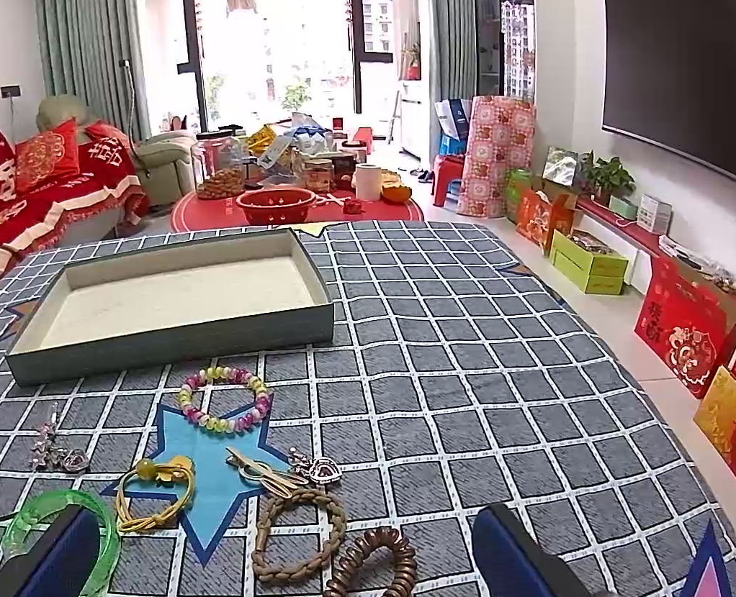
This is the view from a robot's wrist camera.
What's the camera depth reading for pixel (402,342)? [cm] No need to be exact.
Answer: 38cm
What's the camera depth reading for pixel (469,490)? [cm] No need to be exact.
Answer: 24cm
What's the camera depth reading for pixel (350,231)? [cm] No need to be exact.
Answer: 63cm
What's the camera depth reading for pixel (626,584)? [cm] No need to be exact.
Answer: 18cm
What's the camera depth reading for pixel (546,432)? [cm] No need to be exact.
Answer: 29cm
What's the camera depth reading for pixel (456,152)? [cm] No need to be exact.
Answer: 314cm
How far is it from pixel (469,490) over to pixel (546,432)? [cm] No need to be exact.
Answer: 9cm
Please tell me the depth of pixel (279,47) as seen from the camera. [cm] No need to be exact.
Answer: 421cm
